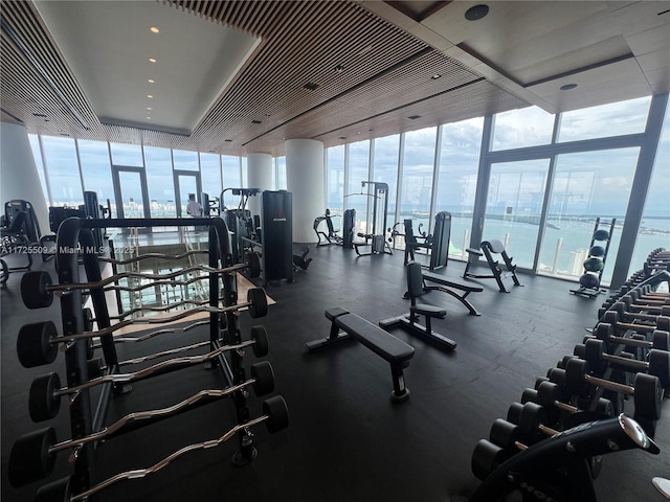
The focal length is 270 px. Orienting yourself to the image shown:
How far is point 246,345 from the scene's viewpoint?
4.96 ft

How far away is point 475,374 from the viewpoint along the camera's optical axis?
244 centimetres

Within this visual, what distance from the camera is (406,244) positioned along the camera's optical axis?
253 inches

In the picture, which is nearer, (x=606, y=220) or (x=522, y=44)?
(x=522, y=44)

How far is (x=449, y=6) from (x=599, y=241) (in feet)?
15.5

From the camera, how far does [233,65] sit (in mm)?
4773

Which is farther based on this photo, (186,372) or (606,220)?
(606,220)

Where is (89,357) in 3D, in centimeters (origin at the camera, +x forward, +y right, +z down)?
(167, -150, 65)

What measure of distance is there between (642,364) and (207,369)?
9.45ft

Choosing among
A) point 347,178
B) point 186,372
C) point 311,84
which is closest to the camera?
point 186,372

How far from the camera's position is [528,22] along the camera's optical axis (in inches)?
113

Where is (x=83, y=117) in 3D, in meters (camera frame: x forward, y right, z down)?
(6.98, -6.43, -3.41)

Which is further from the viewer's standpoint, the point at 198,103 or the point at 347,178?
the point at 347,178

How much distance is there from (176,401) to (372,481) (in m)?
1.52

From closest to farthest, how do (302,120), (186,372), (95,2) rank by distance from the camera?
(186,372) → (95,2) → (302,120)

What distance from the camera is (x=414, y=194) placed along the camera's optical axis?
8211 mm

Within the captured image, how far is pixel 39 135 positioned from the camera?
883 centimetres

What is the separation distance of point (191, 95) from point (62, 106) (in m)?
2.74

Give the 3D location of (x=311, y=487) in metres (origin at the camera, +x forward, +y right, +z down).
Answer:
(1.46, -0.13, 1.26)

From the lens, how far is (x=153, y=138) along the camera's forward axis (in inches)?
375

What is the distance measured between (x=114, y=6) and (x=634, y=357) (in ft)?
20.1

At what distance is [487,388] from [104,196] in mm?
13382

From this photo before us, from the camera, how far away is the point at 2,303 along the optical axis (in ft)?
12.9
